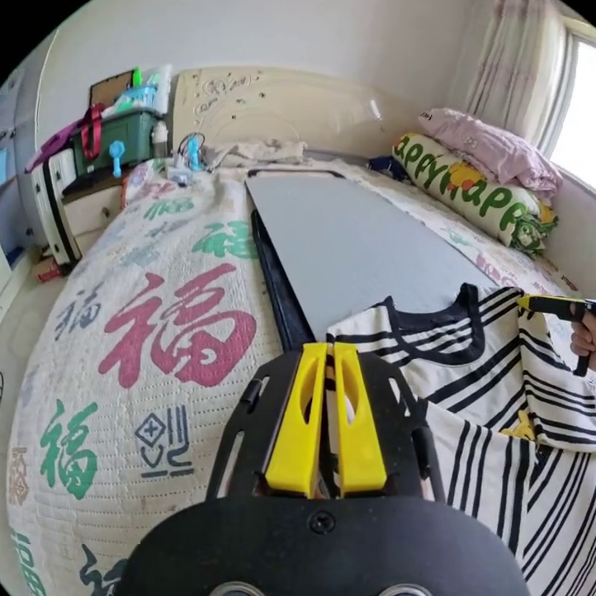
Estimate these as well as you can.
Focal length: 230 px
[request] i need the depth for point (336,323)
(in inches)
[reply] 11.3
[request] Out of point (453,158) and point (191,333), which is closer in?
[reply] point (191,333)
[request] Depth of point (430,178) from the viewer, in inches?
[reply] 45.0
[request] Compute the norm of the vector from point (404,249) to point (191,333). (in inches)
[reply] 17.5
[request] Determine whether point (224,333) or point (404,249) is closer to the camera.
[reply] point (224,333)
